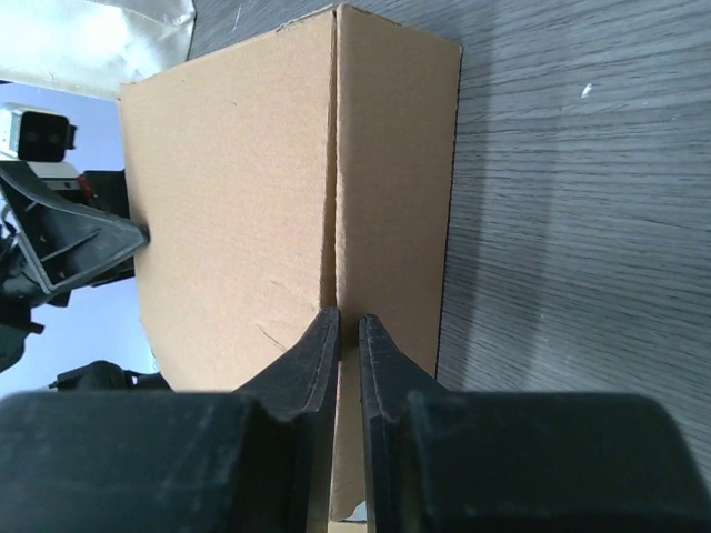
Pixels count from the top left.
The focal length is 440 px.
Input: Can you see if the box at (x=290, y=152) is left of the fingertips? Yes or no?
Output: yes
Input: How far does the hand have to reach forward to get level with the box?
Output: 4.8 centimeters
